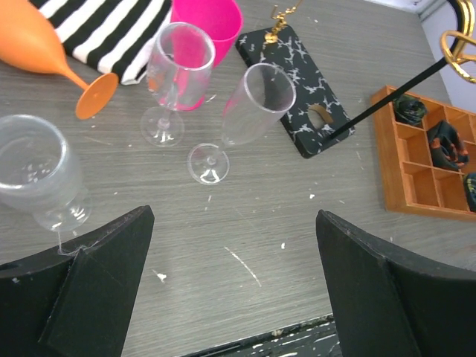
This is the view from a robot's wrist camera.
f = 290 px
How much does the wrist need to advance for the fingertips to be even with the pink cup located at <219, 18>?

Something like 0.305 meters.

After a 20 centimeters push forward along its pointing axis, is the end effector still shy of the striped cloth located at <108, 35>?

yep

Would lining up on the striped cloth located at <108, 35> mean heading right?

nope

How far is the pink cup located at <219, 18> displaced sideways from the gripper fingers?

I'd say 0.023 meters to the left.

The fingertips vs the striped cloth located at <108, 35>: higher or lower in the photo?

In the photo, the fingertips appear lower than the striped cloth located at <108, 35>.

